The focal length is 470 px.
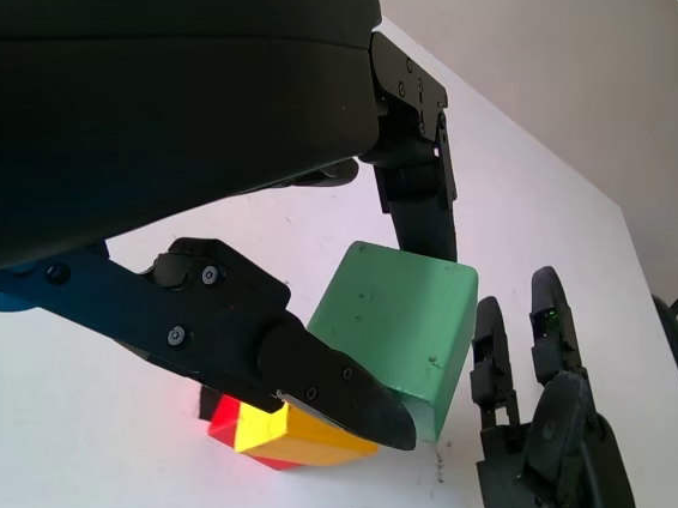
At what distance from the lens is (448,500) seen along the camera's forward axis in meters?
0.33

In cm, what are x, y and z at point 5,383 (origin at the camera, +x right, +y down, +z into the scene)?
(-15.0, 5.8, 20.9)

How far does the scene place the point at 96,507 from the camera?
8.21 inches

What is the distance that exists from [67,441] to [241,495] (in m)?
0.09

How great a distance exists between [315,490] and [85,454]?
0.12m

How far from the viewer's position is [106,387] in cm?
23.1

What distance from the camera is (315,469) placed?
0.896 ft

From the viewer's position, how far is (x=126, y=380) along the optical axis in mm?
237

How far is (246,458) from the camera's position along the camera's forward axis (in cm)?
25.2

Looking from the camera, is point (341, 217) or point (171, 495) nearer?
point (171, 495)

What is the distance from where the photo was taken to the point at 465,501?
0.34m

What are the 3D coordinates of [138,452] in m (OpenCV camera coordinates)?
(-0.097, 0.096, 0.226)

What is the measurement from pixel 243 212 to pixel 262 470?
16.2 cm

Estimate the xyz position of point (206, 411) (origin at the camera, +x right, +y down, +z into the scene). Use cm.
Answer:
(-7.1, 8.5, 25.2)

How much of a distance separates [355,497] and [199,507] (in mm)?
98

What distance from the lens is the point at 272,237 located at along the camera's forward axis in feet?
1.07

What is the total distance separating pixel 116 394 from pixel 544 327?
0.28m

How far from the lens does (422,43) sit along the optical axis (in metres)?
0.58

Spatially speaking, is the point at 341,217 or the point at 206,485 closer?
the point at 206,485

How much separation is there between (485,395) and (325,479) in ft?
0.43
